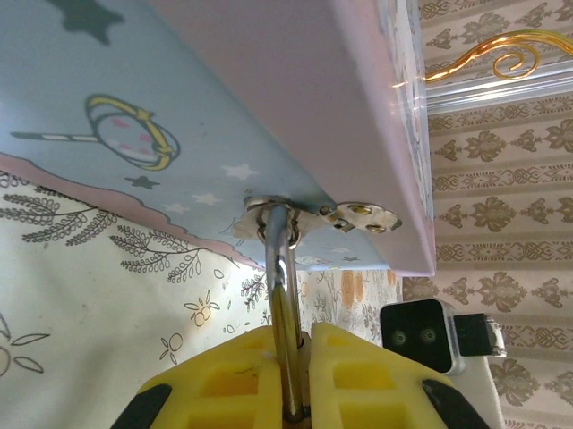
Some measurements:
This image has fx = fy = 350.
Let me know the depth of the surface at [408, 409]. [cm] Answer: 5.7
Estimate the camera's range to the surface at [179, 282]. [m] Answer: 0.115
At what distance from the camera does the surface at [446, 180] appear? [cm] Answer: 69.1
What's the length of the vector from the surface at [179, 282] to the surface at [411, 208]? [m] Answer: 0.077
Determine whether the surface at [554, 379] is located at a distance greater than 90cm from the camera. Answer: nope
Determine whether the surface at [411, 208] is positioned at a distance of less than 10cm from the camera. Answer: yep
